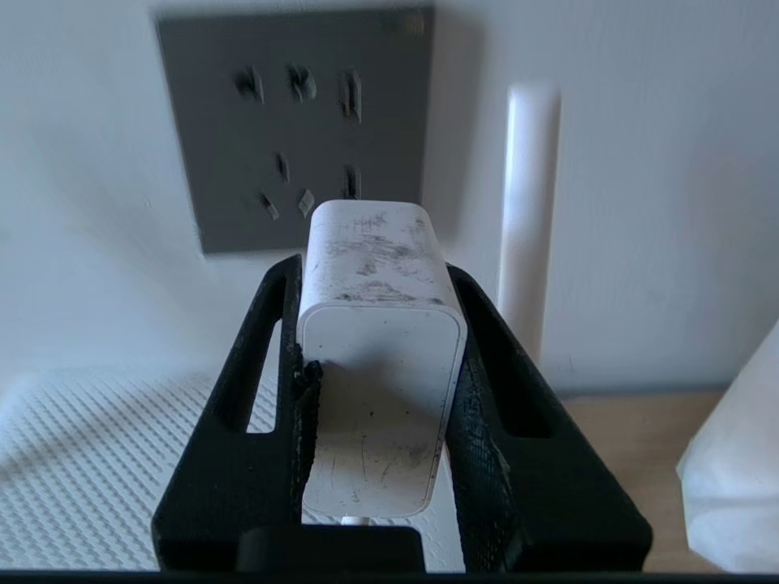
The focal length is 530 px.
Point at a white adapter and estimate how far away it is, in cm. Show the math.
Position in the image: (381, 323)
Edge pixels: (304, 357), (460, 362)
Size in the image = sqrt((460 - 304)**2 + (362 - 357)**2) = 156 px
Real size ~ 2.8 cm
Depth = focal length * real size / size in the image = 530 * 2.8 / 156 = 9.5 cm
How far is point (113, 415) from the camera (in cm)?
23.1
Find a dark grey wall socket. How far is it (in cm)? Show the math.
Position in the image: (299, 83)
Edge pixels: (179, 134), (425, 125)
Size in the image = sqrt((425 - 179)**2 + (134 - 125)**2) = 246 px
Real size ~ 8.6 cm
Depth = focal length * real size / size in the image = 530 * 8.6 / 246 = 18.5 cm
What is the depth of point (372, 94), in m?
0.178
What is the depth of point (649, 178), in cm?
21.3
